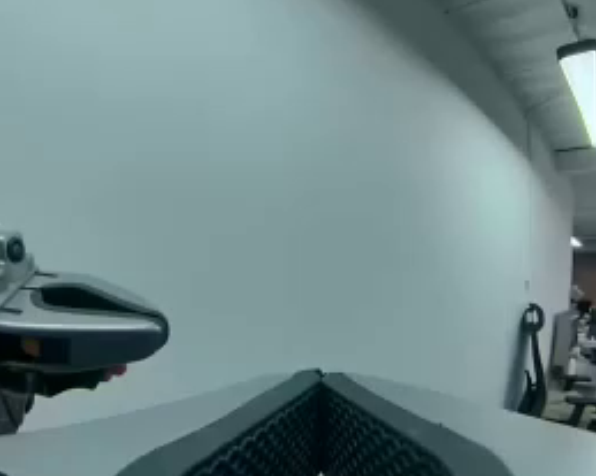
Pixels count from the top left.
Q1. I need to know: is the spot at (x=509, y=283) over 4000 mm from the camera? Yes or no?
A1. no

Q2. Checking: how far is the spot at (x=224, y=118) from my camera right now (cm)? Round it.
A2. 77 cm or so.

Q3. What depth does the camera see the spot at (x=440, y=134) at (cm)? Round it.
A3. It's 138 cm away.

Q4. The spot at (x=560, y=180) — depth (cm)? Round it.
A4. 301 cm.

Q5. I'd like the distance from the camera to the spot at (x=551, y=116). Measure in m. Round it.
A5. It's about 2.24 m away.

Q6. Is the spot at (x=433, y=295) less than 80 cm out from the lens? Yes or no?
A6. no

